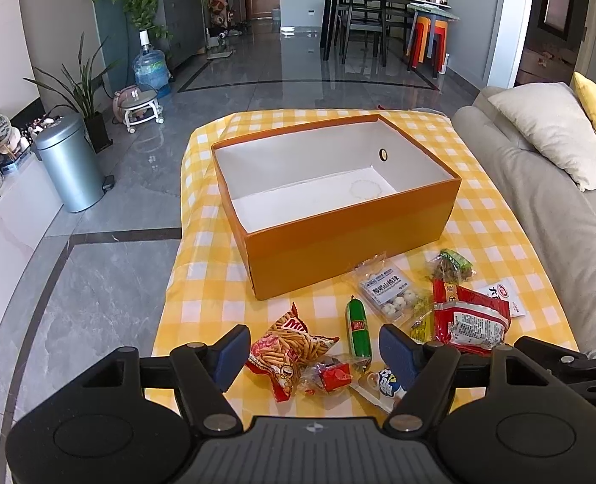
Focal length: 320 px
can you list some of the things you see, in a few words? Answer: open box, snack packs, checkered cloth, sofa, bin, plant
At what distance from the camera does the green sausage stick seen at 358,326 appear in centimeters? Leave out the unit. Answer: 34.2
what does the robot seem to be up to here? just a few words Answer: packing snacks into a box
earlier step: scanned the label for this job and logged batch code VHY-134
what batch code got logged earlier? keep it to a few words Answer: VHY-134
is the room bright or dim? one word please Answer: bright
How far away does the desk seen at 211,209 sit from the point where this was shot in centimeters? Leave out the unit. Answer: 51.0
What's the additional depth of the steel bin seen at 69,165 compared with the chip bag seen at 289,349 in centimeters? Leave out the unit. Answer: 75.8
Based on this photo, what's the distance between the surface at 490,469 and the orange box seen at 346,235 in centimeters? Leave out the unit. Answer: 32.8
